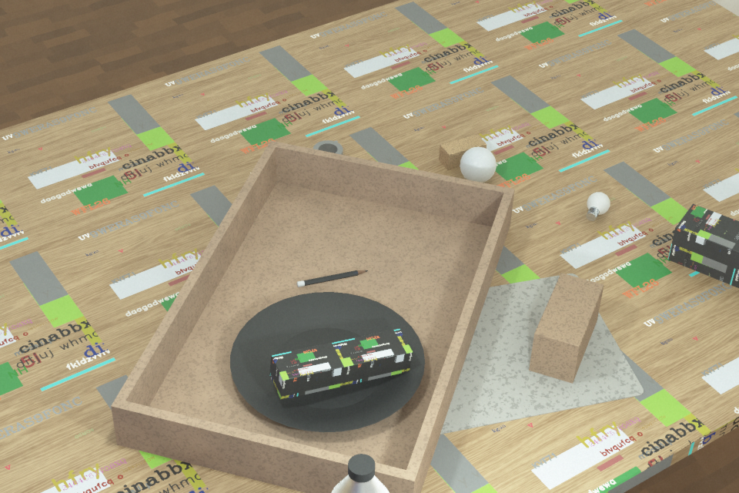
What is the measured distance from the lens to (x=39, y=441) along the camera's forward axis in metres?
1.721

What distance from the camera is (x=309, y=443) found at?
172.6 centimetres

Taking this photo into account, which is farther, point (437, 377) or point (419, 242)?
point (419, 242)

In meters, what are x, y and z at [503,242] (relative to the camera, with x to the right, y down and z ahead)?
(0.208, -0.007, 2.034)

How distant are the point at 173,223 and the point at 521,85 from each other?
71.3cm

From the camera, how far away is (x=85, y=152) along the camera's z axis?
7.201 ft

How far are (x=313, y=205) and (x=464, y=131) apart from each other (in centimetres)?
33.2

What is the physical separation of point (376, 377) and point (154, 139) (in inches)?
26.77

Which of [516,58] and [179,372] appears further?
[516,58]

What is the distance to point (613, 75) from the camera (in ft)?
7.915

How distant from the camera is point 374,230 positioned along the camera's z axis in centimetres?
205.7

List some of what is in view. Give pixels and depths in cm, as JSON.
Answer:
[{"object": "box", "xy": [340, 363], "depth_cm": 175.0}, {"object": "pencil", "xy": [329, 278], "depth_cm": 196.1}]

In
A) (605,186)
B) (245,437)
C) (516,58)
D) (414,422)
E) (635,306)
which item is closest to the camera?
(245,437)

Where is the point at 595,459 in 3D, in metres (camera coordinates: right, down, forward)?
(0.296, 0.279, 1.722)

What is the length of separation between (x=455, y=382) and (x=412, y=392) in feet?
0.208

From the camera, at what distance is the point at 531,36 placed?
8.229 ft

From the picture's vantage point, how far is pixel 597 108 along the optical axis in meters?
2.331

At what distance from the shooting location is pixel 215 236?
6.322ft
